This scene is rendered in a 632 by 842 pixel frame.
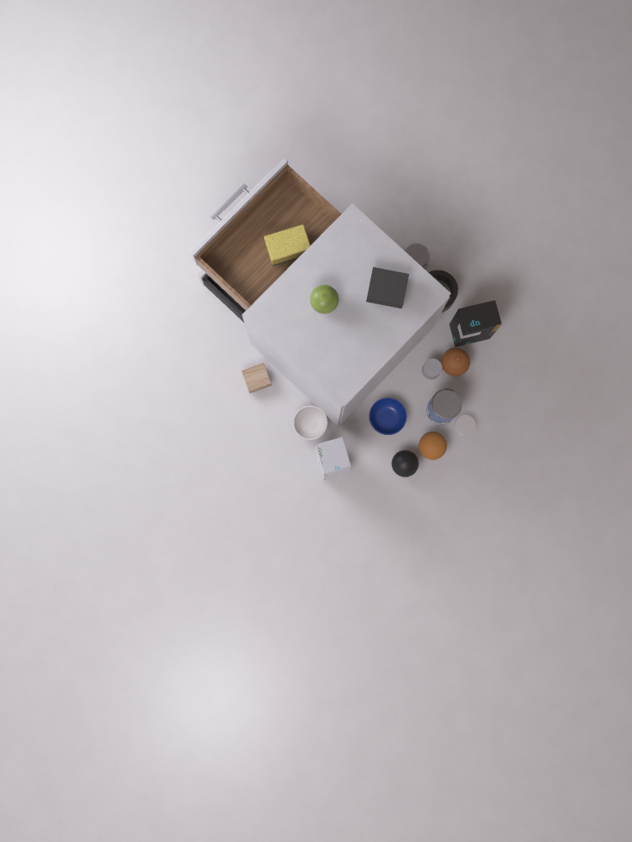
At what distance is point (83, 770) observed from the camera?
92.09 inches

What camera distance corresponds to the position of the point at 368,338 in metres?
2.168

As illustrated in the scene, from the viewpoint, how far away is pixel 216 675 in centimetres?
237.0

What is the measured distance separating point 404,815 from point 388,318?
3.831ft

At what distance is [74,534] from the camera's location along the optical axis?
241.3cm

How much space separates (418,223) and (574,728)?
1.302m

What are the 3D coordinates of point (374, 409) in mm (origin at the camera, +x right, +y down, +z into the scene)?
(146, -30, 2443)

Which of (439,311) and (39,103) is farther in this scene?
(39,103)

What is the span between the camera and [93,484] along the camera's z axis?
2.430 meters

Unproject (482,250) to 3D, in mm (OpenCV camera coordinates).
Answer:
(424, -435, 2513)

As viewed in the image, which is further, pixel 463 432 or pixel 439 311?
pixel 463 432

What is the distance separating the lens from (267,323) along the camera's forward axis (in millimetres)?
2172

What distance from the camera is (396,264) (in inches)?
86.26

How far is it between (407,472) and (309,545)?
0.301 meters

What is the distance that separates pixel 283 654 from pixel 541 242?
121.6cm

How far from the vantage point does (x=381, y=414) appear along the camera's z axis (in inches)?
96.52

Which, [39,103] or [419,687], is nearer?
[419,687]
